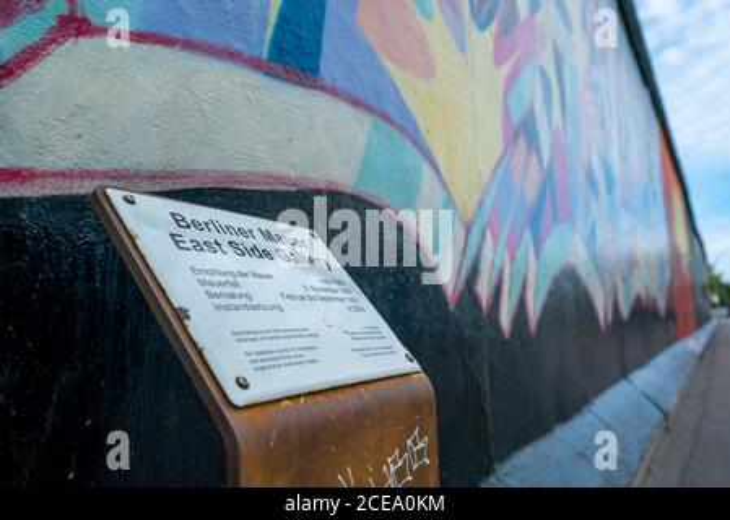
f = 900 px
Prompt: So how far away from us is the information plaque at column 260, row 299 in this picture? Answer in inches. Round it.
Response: About 32 inches from the camera.

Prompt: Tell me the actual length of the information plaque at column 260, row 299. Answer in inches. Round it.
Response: About 13 inches, I think.

